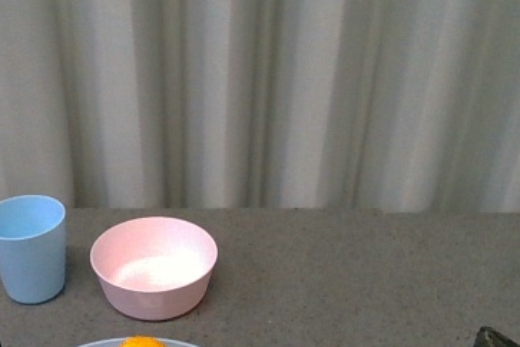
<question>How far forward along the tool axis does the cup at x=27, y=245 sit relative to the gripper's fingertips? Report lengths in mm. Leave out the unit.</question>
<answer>343</answer>
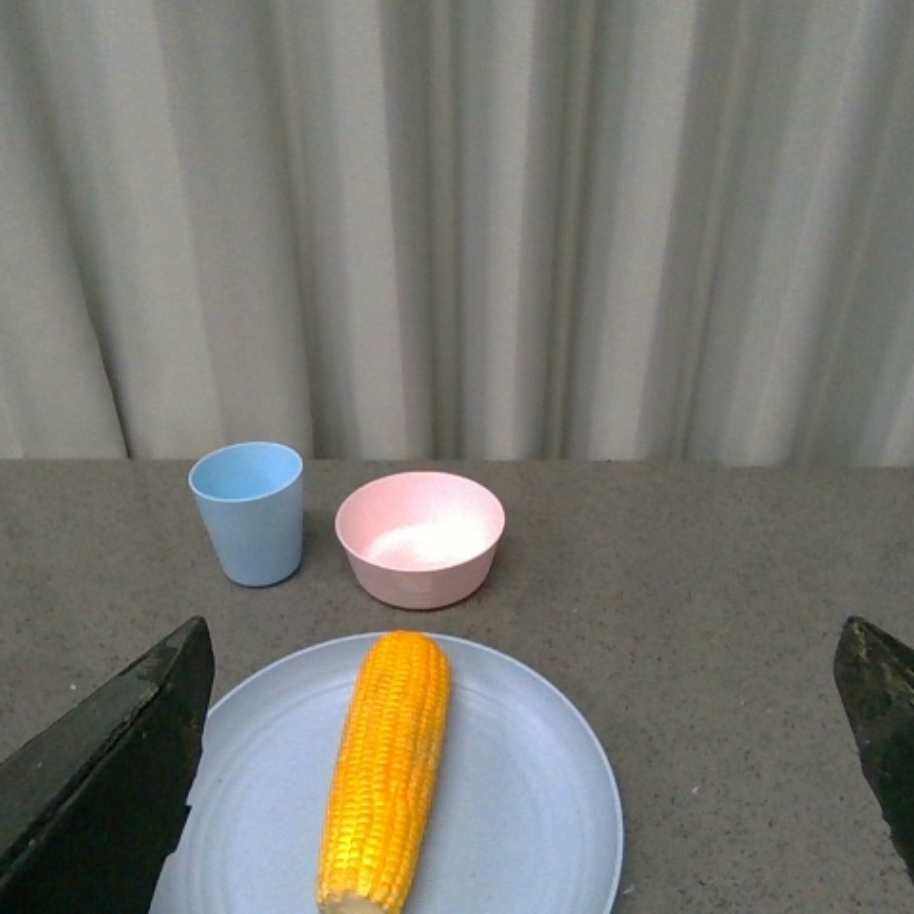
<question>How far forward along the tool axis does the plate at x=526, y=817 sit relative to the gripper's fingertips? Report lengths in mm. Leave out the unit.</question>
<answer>163</answer>
